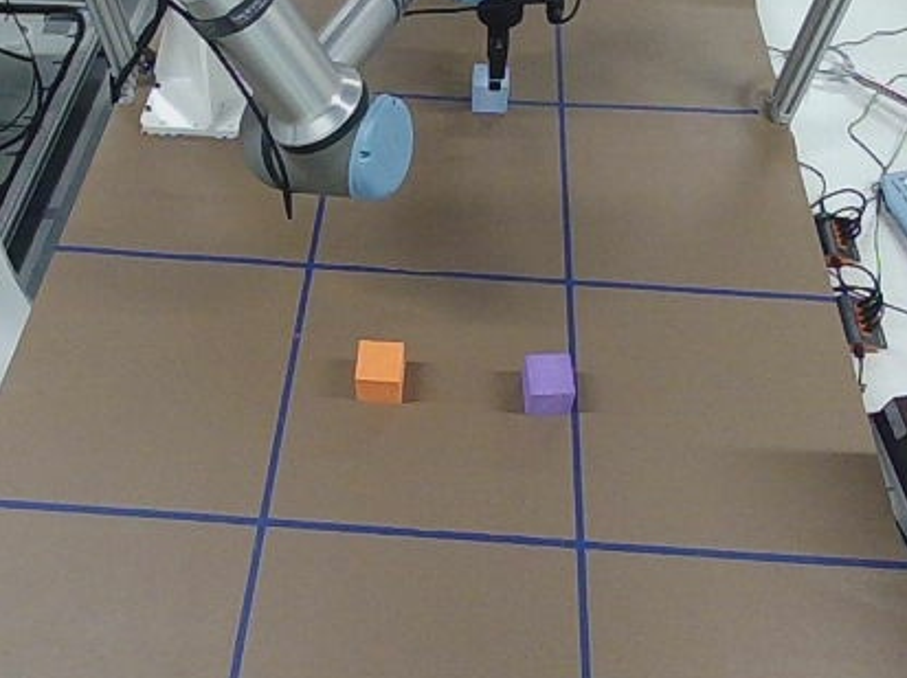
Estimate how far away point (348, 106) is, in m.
0.84
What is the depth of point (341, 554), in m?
0.99
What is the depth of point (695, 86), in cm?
149.0
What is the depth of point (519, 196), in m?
1.33
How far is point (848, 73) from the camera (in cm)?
165.2
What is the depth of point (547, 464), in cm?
106.3
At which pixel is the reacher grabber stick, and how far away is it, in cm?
(837, 62), 167.8 cm
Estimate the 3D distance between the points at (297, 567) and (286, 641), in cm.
8.5
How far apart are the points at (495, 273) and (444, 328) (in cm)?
12.9
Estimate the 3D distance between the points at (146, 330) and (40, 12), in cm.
210.7
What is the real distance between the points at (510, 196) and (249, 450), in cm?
58.4
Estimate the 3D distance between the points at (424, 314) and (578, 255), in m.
0.27
